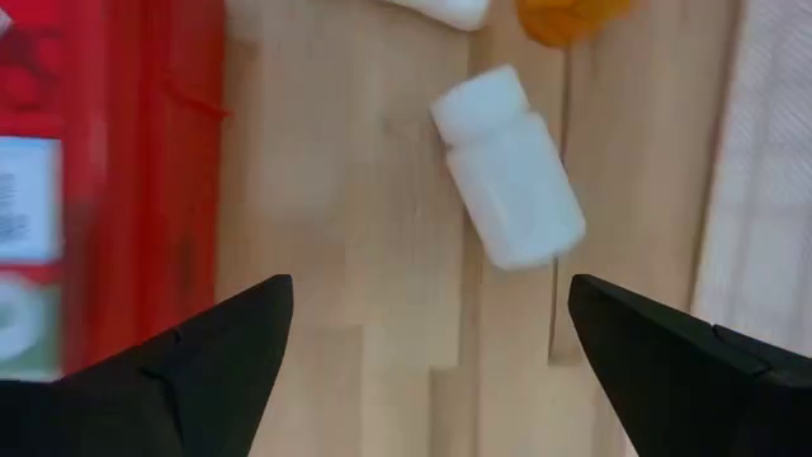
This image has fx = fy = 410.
How far do I need to slide sideways to line up with the small white bottle located at 510,168? A rough figure will do. 3 centimetres to the right.
How far ahead of the fingertips, in the direction they point, is the small white bottle located at 510,168? A rough figure will do. 6 centimetres or so.
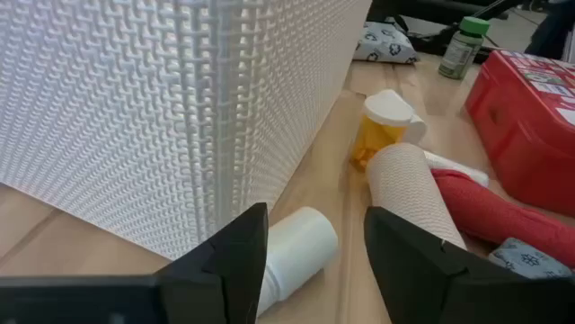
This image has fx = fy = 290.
How far do I need to slide sideways to line up with the red roll located at 494,211? A rough figure will do. 17 centimetres to the right.
How far ahead of the fingertips, in the direction they point, is the small white bottle located at 301,252? A rough figure will do. 6 centimetres or so.
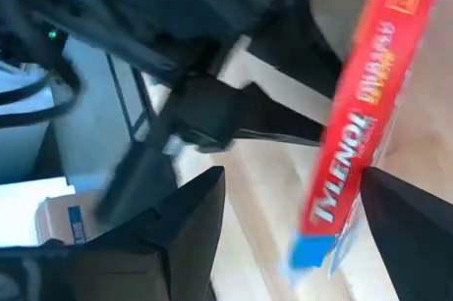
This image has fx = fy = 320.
How far do I need to slide sideways to line up with the box located at 370,122? A rough figure will do. 2 centimetres to the right.
